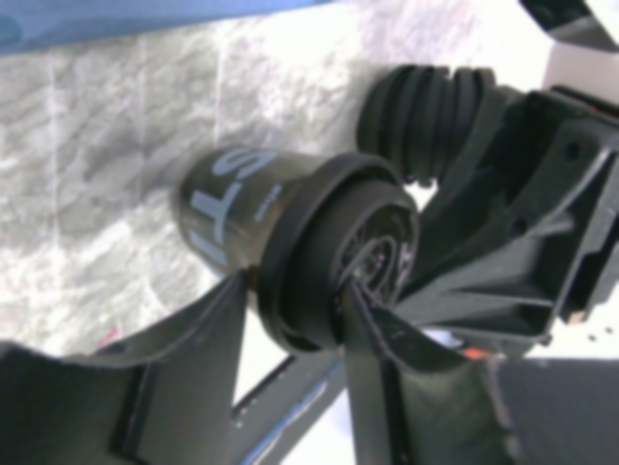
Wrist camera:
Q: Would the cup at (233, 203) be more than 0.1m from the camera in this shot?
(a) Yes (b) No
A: a
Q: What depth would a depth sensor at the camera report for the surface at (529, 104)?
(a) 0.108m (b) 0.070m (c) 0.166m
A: c
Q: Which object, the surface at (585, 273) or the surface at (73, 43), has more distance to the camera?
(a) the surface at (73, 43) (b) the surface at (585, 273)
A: b
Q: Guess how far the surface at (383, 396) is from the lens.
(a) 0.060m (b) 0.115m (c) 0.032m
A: a
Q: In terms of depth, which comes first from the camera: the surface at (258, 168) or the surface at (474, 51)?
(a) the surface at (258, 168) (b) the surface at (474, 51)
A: a
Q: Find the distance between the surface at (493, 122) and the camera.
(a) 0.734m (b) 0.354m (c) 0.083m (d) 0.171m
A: d
